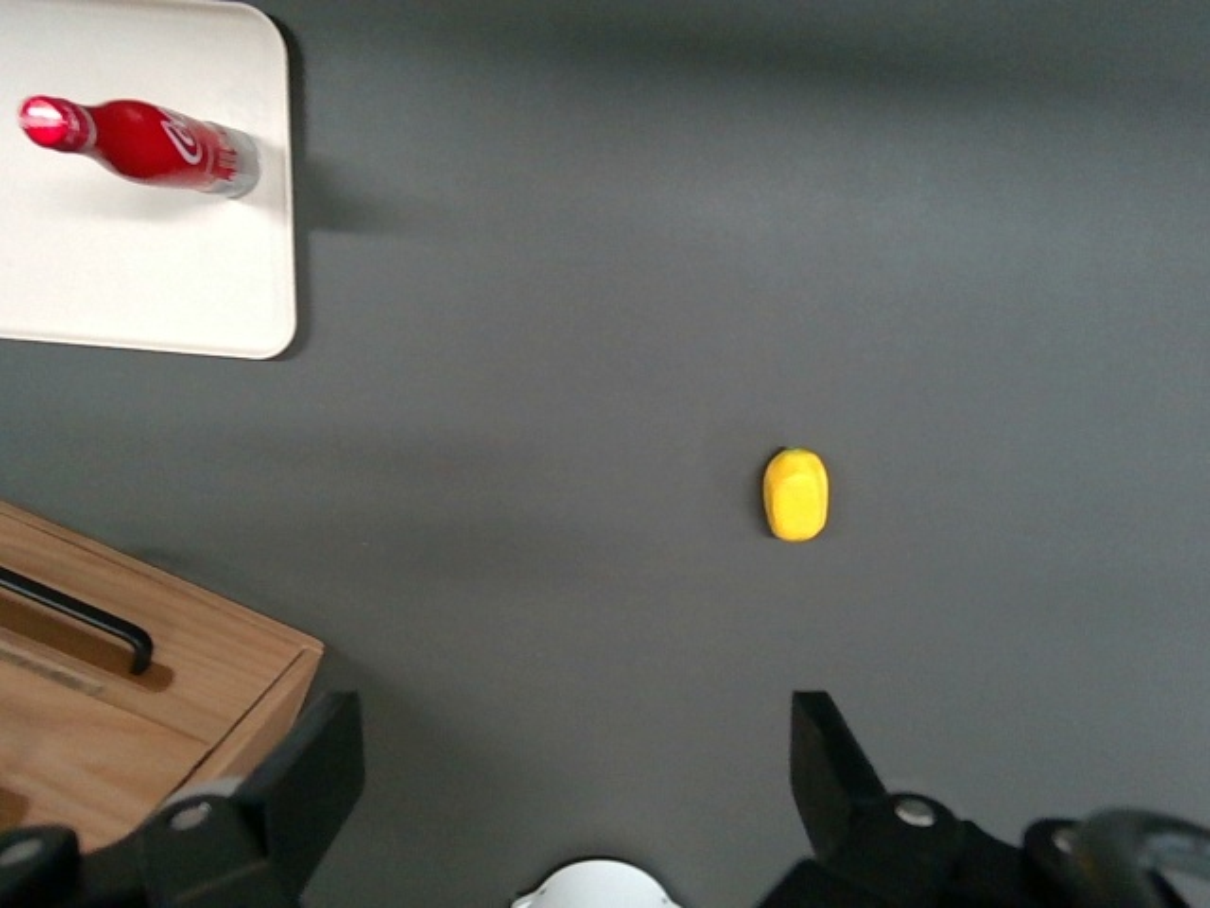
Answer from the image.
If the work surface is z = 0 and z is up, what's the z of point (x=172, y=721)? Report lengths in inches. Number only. 6.2
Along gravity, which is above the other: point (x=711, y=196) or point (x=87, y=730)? point (x=87, y=730)
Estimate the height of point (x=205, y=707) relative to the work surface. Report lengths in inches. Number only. 5.2
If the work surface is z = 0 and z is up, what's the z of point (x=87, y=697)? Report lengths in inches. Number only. 6.6
